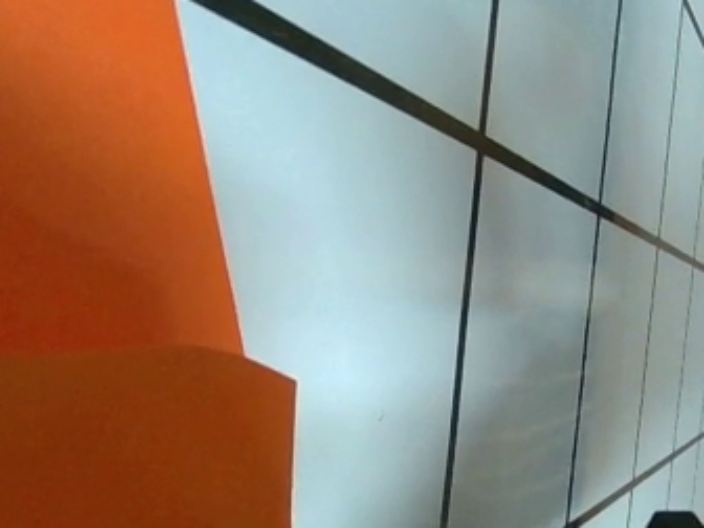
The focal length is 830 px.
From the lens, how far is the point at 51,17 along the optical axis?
7.6 cm

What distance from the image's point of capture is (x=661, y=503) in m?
0.412

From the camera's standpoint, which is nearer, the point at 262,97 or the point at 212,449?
the point at 212,449

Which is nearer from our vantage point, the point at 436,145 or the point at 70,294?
the point at 70,294

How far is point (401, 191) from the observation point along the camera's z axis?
0.144 m

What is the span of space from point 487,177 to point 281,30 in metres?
0.077

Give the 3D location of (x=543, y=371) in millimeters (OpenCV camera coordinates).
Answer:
(51, 29, 223)

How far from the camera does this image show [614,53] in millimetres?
263

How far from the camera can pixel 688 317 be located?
43.5 centimetres

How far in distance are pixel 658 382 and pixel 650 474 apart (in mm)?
43

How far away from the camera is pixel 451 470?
172 millimetres

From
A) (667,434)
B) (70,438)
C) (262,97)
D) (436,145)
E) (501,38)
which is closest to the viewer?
(70,438)

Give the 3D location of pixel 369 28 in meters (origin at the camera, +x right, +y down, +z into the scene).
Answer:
(0.003, -0.036, 0.131)

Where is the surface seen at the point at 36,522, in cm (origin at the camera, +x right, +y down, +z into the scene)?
(-2.8, 2.3, 7.1)

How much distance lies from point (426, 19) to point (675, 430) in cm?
35.0

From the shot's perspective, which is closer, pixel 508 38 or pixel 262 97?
pixel 262 97

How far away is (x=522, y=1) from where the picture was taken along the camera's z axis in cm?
18.8

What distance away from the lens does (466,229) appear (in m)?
0.170

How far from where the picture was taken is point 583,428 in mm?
264

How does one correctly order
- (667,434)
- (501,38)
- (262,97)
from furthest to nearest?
(667,434) > (501,38) > (262,97)

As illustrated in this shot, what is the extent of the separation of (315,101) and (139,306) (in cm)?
4.7

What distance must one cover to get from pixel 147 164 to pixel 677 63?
316 mm
